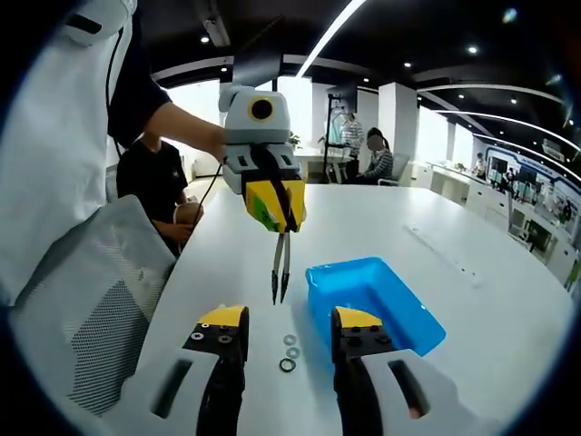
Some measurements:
What distance separates the surface at (432, 188) from the surface at (342, 295) (feet)? -> 10.0 feet.
Looking at this photo, what's the depth of the surface at (342, 295) (feet)? -> 0.9 feet.
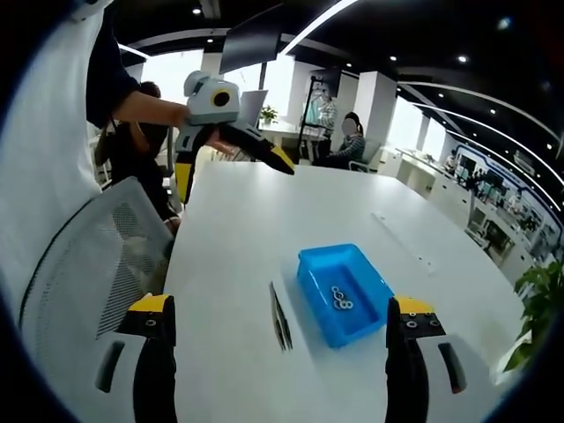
What distance separates the surface at (260, 177) from the surface at (416, 86) (feet)? -> 16.7 feet.
Looking at this photo, what's the depth of the surface at (263, 300) (feet)? -> 0.9 feet.
